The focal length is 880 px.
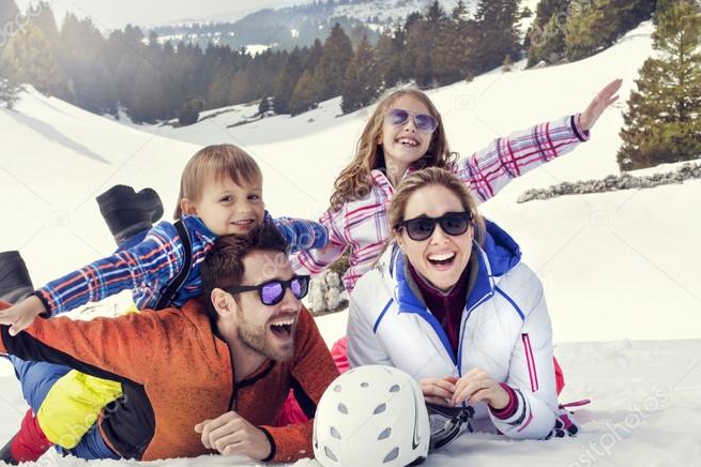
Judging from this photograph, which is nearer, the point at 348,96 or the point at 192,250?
the point at 192,250

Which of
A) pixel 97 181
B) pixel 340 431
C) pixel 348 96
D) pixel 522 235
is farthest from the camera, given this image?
pixel 348 96

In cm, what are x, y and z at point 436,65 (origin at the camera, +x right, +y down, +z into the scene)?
(390, -770, 4144)

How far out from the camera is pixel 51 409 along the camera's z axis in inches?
158

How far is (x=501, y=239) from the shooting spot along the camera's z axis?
13.6 ft

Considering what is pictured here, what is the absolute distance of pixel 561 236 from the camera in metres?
15.5

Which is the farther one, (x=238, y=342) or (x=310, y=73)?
(x=310, y=73)

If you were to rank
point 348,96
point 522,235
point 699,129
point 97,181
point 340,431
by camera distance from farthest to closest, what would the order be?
point 348,96 → point 97,181 → point 699,129 → point 522,235 → point 340,431

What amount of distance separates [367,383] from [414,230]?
29.7 inches

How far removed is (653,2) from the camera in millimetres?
39455

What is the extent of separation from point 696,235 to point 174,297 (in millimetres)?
12965

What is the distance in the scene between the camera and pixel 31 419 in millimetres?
4316

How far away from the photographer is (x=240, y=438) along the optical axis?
11.5 ft

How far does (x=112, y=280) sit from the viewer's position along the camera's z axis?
12.6 ft

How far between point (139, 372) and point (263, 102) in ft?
139

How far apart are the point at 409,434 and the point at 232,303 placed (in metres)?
0.93

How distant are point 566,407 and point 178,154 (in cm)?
3060

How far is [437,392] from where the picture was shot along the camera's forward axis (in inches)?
151

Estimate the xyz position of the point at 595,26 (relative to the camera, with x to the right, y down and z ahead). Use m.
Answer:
(9.91, -8.40, 37.23)

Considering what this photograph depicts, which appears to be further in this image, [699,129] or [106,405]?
[699,129]

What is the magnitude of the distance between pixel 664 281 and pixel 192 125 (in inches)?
1360

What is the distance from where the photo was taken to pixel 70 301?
359cm

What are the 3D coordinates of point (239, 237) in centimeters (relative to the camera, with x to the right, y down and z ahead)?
(-50, 2, 388)
